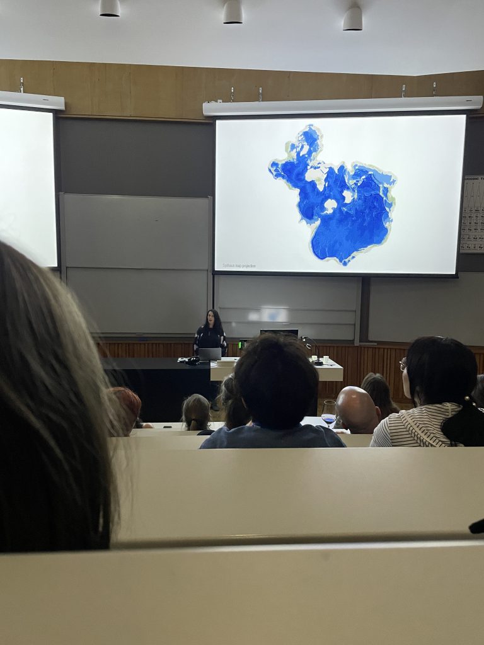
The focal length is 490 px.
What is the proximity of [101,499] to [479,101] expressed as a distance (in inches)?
237

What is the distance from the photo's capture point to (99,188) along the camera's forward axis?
6.01 metres

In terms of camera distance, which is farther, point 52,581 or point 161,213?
point 161,213

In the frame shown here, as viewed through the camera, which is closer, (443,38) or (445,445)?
(445,445)

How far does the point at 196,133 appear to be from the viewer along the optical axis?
602cm

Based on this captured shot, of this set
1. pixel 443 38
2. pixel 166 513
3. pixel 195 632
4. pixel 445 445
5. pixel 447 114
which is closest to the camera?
pixel 195 632

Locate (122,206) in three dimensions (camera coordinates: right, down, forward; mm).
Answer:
(-1446, -1400, 5914)

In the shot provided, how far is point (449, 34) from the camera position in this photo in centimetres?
353

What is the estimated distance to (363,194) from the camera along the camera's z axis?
5.70 meters

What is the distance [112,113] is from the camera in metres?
5.94

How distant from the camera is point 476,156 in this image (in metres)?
5.82

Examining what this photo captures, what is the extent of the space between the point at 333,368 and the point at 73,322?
13.9 ft

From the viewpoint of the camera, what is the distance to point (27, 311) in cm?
48

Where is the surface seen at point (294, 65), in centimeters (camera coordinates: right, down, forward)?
(45, -220, 418)

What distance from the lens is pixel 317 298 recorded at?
610cm

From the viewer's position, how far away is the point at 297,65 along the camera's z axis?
418 centimetres

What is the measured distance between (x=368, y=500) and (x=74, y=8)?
147 inches

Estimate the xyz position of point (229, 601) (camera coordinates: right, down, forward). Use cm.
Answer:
(-1, 20, 35)

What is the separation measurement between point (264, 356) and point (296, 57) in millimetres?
3389

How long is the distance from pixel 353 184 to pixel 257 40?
2.43 m

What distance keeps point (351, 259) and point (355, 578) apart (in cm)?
564

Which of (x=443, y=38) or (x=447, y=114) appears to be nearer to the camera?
(x=443, y=38)

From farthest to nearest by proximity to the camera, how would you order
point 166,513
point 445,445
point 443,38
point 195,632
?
point 443,38, point 445,445, point 166,513, point 195,632
